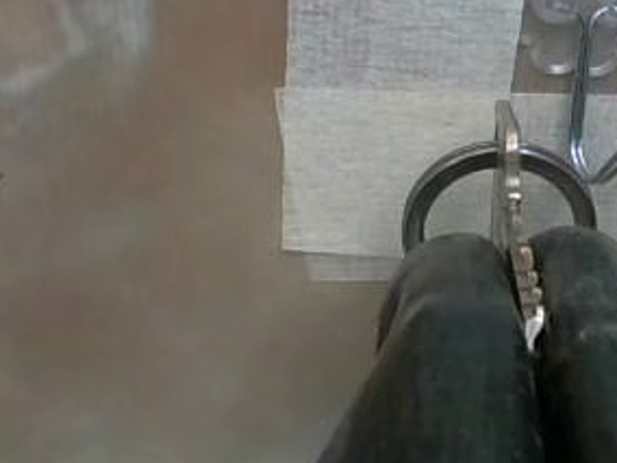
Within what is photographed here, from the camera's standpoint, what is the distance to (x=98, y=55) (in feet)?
0.425

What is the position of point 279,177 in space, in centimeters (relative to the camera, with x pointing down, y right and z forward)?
(-0.9, -0.4, 13.9)

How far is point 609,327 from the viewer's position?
0.231ft

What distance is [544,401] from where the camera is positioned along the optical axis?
6.9cm

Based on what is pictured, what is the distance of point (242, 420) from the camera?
163mm

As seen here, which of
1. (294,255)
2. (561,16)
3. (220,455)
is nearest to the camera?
(561,16)

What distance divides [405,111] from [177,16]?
0.035m

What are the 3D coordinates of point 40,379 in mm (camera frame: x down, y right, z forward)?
(25, -45, 158)

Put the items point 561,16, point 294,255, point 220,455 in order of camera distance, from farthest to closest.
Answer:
1. point 220,455
2. point 294,255
3. point 561,16

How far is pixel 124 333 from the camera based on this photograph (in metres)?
0.153

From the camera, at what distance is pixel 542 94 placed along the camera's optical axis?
0.430 feet

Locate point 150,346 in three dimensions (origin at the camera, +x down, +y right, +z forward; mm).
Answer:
(19, -26, 155)

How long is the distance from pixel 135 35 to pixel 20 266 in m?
0.043

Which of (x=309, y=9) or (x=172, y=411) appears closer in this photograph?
(x=309, y=9)

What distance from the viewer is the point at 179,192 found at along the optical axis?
140 mm

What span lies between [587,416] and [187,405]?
0.353ft

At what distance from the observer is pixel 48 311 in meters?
0.151

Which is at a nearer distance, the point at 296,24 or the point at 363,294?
the point at 296,24

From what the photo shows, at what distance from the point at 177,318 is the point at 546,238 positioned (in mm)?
70

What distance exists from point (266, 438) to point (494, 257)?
78mm

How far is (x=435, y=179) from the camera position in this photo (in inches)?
5.43

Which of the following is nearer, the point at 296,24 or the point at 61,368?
the point at 296,24
